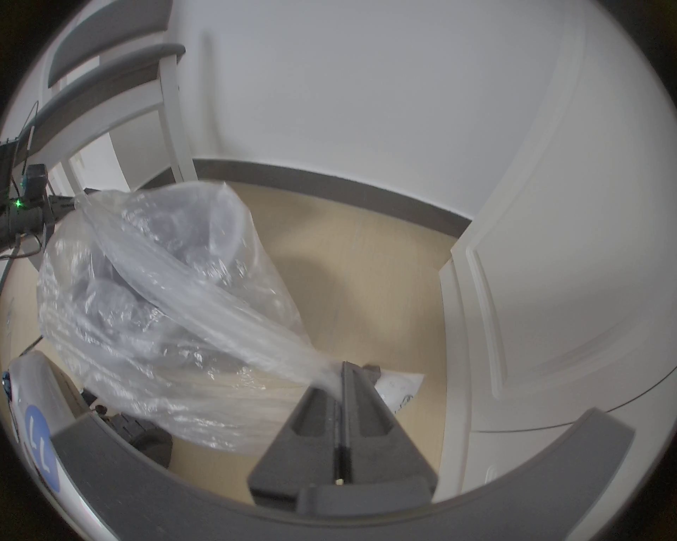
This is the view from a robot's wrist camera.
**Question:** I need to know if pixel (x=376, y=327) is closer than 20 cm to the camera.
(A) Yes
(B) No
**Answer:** B

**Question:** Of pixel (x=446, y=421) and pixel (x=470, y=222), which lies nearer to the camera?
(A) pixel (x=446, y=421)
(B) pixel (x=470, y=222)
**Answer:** A

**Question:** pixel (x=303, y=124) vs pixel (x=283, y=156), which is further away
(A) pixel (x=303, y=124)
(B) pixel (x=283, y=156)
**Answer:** B

